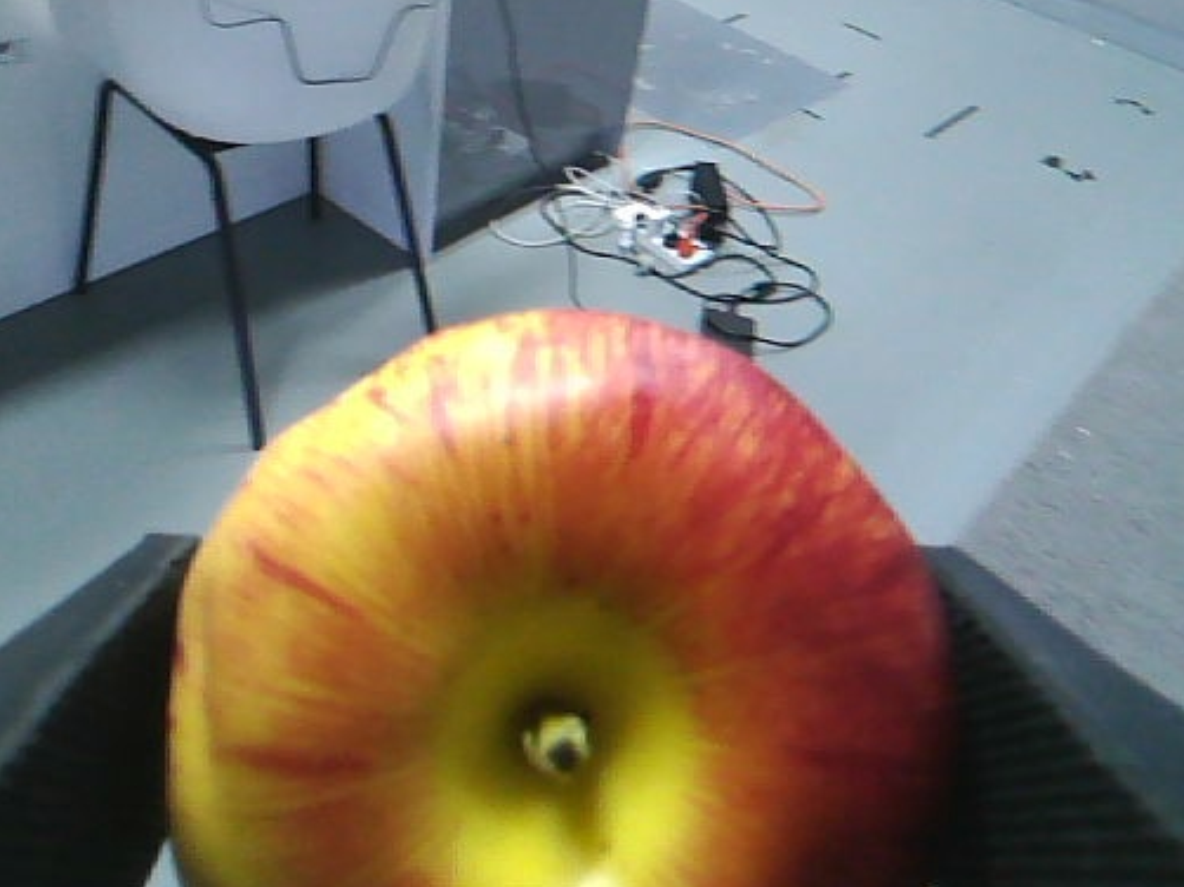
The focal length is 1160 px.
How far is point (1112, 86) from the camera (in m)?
3.276
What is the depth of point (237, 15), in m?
1.406
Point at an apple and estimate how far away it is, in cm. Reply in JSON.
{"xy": [564, 647], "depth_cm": 9.5}
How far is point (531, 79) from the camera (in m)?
2.200
